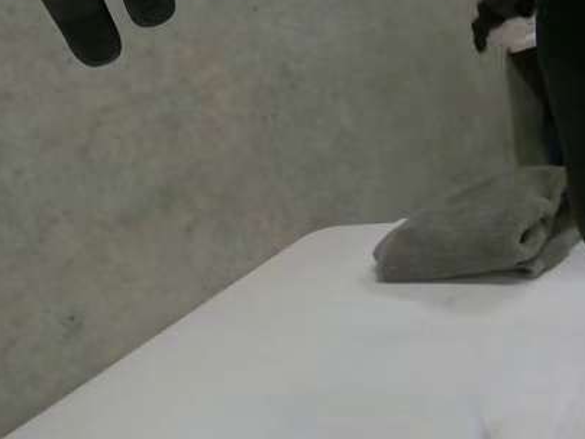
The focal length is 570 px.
- How far from the camera would you say the point at (x=196, y=284) is? Roughly is fine.
- 33 in
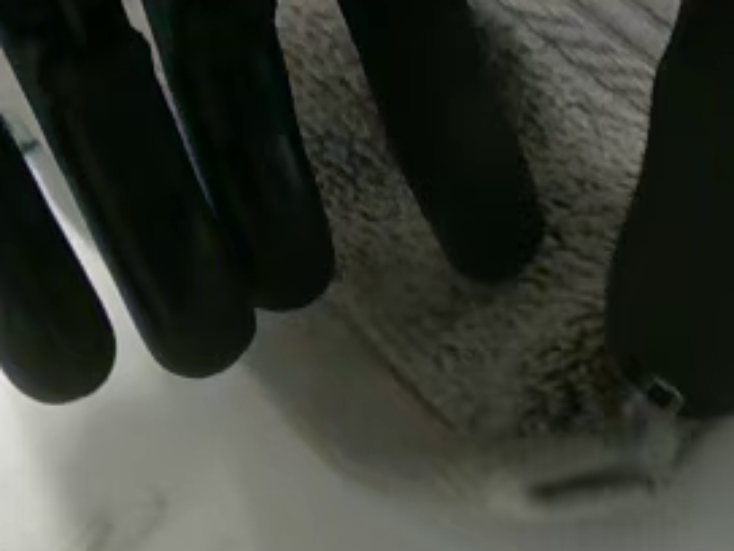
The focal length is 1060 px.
- How far from the camera would you say the point at (x=290, y=471) is? Roughly is fine.
- 6 in
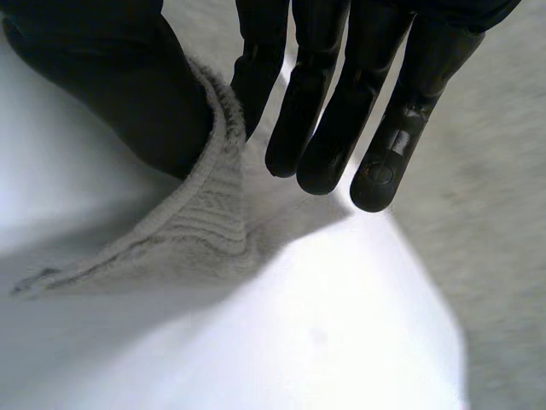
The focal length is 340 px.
- How far from the camera would you say the point at (x=522, y=343) is? Roughly is fine.
- 22 in
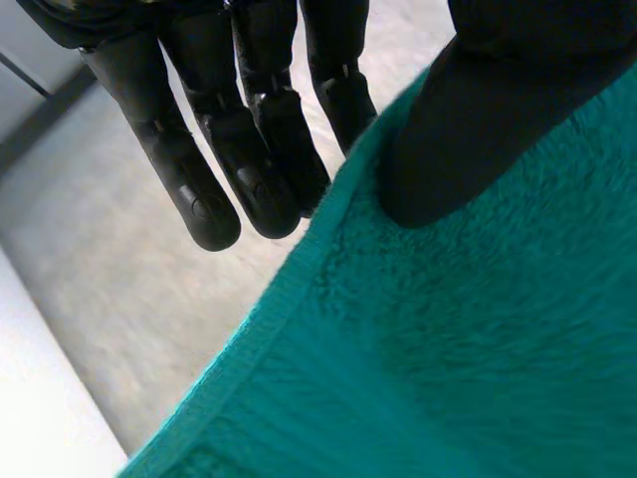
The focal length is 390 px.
- How far from the camera would you say the point at (x=89, y=106) is? Roughly is fine.
- 41 in
